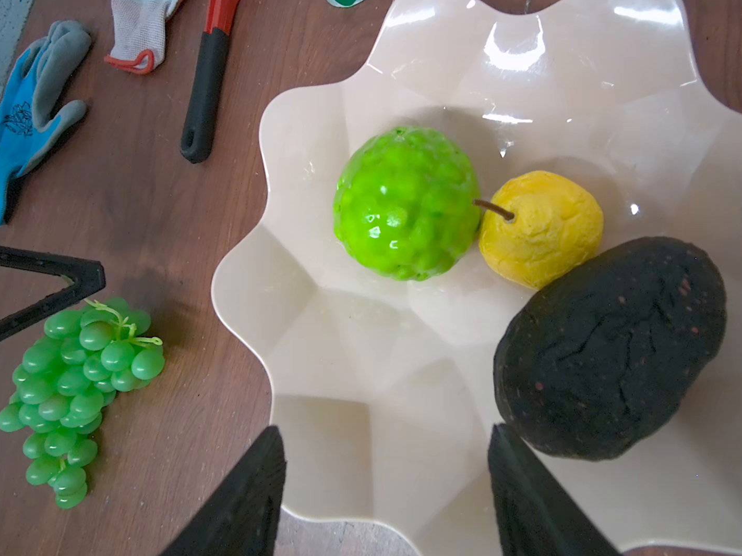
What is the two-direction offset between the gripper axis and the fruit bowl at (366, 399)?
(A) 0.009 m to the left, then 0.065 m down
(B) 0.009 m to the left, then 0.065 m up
A
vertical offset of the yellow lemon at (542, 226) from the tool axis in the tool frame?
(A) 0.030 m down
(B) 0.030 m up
B
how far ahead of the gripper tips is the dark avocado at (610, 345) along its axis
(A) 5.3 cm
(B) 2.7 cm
B
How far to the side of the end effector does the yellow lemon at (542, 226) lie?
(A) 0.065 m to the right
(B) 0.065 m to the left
A
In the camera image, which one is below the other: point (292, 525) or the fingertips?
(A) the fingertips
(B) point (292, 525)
B
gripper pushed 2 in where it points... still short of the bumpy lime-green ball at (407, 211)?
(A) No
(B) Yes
B
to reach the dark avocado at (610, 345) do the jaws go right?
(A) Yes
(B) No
A
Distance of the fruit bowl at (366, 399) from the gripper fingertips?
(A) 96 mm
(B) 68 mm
A
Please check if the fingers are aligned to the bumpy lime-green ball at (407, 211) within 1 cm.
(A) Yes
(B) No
B
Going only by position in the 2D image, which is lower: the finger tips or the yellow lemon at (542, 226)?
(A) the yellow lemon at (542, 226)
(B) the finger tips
B
